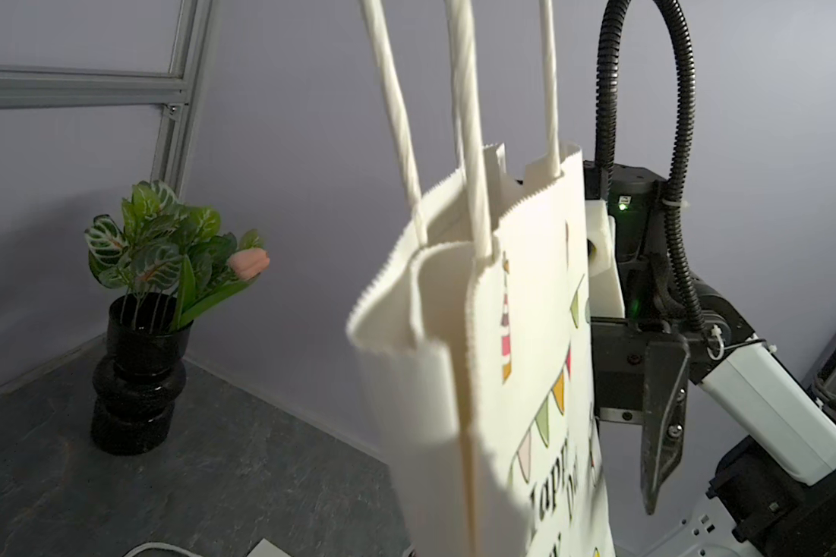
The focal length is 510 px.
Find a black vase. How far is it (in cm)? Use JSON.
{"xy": [141, 369], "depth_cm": 62.6}
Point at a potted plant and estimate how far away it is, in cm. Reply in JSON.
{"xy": [176, 268], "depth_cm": 61.8}
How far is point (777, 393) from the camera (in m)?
0.40
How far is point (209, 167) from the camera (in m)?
0.80
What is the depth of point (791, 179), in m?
0.67
